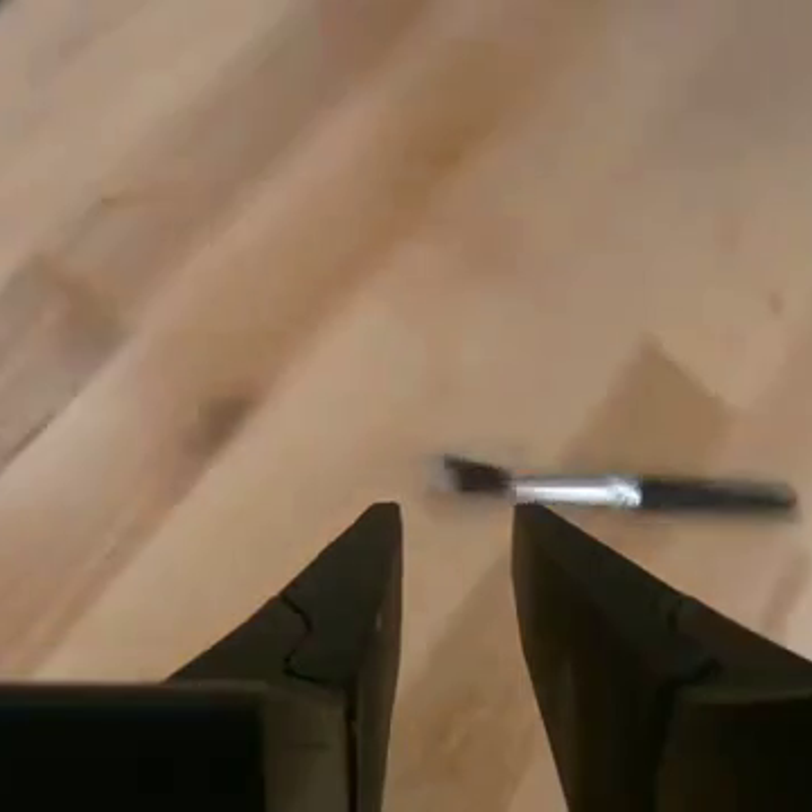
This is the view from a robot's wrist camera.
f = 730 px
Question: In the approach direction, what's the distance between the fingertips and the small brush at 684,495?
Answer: 13.9 cm.

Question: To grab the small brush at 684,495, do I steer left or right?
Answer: Right.

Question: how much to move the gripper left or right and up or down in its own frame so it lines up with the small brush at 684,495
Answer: Right by 9.3 cm; down by 6.1 cm.

